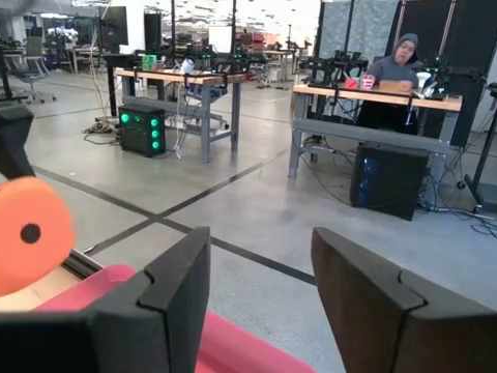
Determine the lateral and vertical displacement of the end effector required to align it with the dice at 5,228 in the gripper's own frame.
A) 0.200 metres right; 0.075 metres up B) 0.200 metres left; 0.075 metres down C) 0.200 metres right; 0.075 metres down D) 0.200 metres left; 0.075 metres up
B
